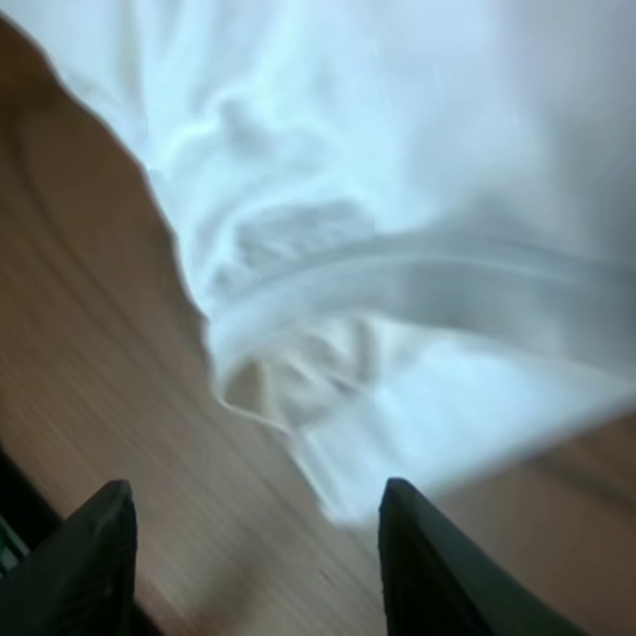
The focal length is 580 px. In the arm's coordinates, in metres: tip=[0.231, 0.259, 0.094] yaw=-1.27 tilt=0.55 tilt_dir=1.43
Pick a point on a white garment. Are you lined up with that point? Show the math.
White garment: at (405, 212)
Spot straight below the gripper: (410, 370)
Offset right in the image ≈ -0.004 m
Offset up in the image ≈ 0.048 m
Image right, in the arm's axes = (cos(yaw), sin(yaw)) = (cos(-1.27), sin(-1.27)) = (0.296, -0.955)
Image up, in the arm's axes = (-sin(yaw), cos(yaw)) = (0.955, 0.296)
Move = offset right * image right + offset up * image up = -0.004 * (0.296, -0.955) + 0.048 * (0.955, 0.296) = (0.045, 0.018) m
Target = tip + move = (0.231, 0.259) + (0.045, 0.018) = (0.276, 0.277) m
Distance to move = sqrt(0.045^2 + 0.018^2) = 0.048 m
Lined up (within 0.02 m)? 0.048 >= 0.02, so no
